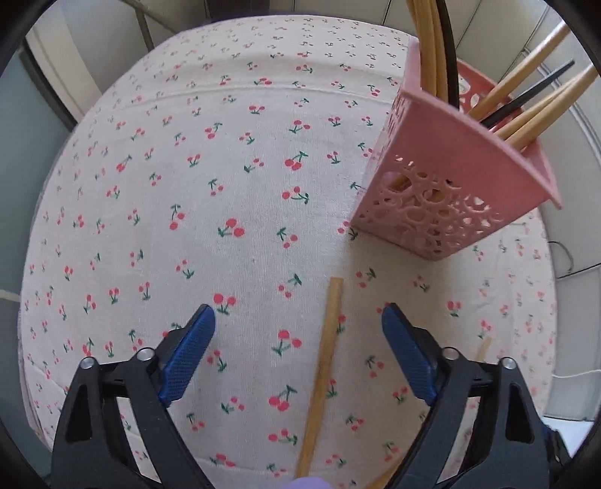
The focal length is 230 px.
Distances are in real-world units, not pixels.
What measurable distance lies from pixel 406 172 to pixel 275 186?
8.9 cm

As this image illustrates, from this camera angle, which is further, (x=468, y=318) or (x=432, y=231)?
(x=468, y=318)

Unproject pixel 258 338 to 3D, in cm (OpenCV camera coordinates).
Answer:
(-2.4, 5.2, 12.2)

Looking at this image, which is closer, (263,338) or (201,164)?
(263,338)

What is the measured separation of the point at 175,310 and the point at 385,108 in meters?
0.24

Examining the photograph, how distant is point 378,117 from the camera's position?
0.18 metres

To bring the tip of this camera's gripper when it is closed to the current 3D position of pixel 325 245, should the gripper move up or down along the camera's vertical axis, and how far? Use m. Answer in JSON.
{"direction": "up", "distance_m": 0.035}

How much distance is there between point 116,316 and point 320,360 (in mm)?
138

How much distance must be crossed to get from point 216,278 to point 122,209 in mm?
99

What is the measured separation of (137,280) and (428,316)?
0.633 ft

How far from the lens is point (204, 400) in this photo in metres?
0.11

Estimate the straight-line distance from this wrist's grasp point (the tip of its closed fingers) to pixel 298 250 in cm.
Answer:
3.3

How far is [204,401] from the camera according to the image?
0.11 meters

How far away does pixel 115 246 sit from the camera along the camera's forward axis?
129 mm

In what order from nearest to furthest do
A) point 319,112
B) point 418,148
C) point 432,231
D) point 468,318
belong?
point 418,148
point 432,231
point 468,318
point 319,112

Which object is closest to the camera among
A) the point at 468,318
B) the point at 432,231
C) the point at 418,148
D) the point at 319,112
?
the point at 418,148

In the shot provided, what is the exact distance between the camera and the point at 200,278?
0.13 metres

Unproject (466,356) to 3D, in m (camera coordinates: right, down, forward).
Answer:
(0.122, 0.081, 0.123)

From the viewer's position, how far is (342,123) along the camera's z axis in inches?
6.71

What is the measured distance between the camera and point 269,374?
0.12 metres

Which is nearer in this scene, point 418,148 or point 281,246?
point 418,148

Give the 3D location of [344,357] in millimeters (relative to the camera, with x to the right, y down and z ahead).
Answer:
(26, 64, 121)

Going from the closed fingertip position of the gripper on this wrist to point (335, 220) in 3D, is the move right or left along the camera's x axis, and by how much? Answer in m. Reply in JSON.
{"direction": "right", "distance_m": 0.022}

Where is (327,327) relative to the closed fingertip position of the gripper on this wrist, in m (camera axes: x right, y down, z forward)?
(0.016, 0.011, -0.005)

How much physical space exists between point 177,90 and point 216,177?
14.0cm

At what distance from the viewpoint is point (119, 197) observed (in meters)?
0.14

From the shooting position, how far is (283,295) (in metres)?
0.13
